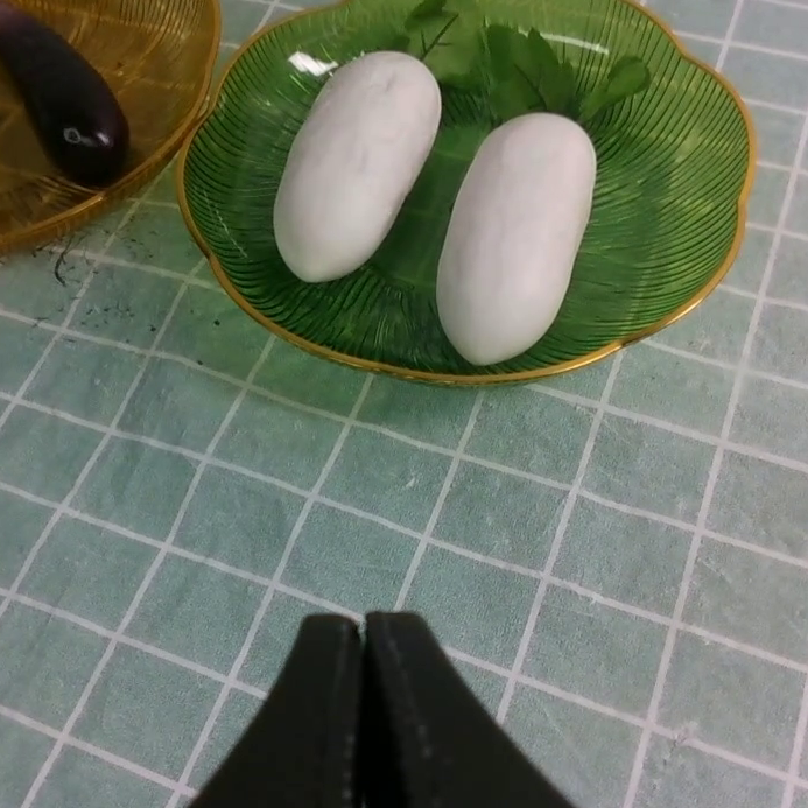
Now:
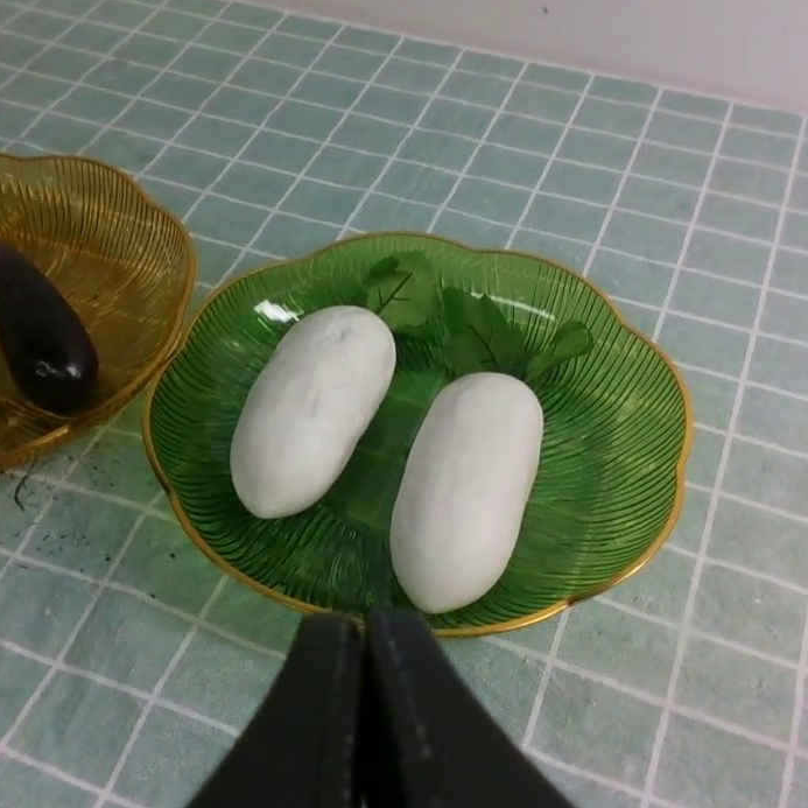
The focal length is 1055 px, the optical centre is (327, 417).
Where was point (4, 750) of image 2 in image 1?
[65, 511]
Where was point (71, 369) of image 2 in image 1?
[102, 136]
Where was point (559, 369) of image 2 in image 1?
[613, 110]
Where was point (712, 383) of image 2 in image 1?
[778, 117]
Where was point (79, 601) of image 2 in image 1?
[128, 371]
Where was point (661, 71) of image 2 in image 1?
out of view
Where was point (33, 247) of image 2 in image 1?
[51, 16]
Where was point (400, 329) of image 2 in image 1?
[445, 78]
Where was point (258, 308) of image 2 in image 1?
[291, 61]
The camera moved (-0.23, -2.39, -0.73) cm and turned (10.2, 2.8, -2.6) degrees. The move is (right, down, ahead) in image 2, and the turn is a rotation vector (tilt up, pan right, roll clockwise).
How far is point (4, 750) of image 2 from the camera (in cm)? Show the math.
In image 1: (65, 511)
Lens distortion: small
Corrected for the turn = (65, 511) rotated by (-10.2, -2.8, 2.6) degrees = (-8, 694)
Disparity in y = 694 − 750 = -56 px
Pixels from centre = 694 − 417 = 277 px
Depth = (focal length × move down − pixels from centre × move ahead) ÷ disparity = (1055 × (-2.39) − 277 × (-0.73)) ÷ (-56) = (-2521.45 − (-202.21)) ÷ (-56) = -2319.24 ÷ (-56) = 41.4 cm
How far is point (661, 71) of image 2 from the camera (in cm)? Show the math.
In image 1: out of view, so can't triangulate
Depth by eye ≈ 73.8 cm
